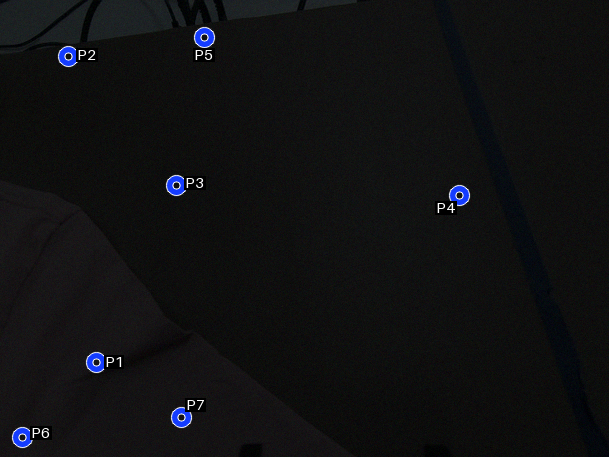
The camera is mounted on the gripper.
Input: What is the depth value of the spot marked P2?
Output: 31.5 centimetres
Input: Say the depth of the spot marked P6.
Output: 19.5 centimetres
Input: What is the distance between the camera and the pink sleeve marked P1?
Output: 20.8 centimetres
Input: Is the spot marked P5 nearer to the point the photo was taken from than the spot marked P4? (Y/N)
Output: N
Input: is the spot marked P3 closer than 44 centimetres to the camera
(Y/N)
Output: Y
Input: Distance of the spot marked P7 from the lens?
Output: 19.3 centimetres
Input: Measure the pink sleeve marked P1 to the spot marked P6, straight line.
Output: 4.3 centimetres
